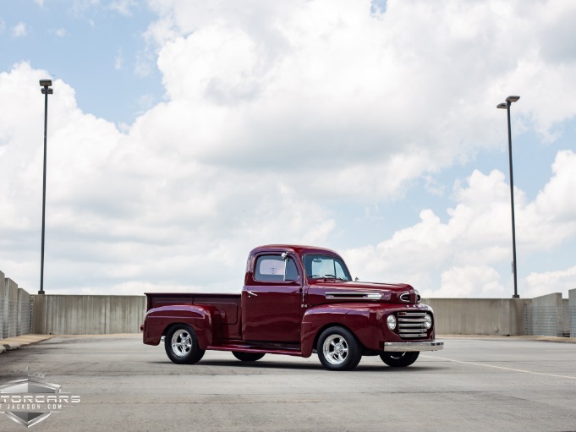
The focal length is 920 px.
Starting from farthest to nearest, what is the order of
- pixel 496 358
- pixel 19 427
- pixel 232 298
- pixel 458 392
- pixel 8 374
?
pixel 496 358 → pixel 232 298 → pixel 8 374 → pixel 458 392 → pixel 19 427

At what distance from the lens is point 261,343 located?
17722 mm

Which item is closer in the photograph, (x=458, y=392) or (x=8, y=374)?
(x=458, y=392)

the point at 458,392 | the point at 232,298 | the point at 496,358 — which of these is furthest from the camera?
the point at 496,358

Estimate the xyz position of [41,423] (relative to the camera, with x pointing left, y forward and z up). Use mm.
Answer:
(2453, 9162, -2074)

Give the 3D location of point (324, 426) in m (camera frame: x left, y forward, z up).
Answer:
(-0.36, 9.04, -2.08)

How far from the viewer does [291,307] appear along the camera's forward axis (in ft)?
57.0

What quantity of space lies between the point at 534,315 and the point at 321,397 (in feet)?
110

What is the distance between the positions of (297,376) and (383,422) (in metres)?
5.82

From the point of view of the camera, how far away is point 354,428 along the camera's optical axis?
8.96 metres

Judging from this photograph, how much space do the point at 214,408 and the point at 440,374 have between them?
20.8ft

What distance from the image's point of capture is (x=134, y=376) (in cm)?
1504

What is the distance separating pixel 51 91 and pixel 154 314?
2510cm

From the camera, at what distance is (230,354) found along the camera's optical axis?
22743 mm

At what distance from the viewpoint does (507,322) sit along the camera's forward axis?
43661 mm

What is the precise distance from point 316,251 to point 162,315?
339 centimetres

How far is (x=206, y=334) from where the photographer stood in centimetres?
1790

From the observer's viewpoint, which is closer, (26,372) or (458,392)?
(458,392)

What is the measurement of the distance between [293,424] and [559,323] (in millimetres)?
33490

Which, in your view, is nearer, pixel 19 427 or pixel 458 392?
pixel 19 427

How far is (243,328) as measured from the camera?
58.6ft

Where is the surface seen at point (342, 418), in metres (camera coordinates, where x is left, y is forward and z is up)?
(-0.57, 9.65, -2.13)

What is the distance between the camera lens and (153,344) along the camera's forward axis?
1892cm
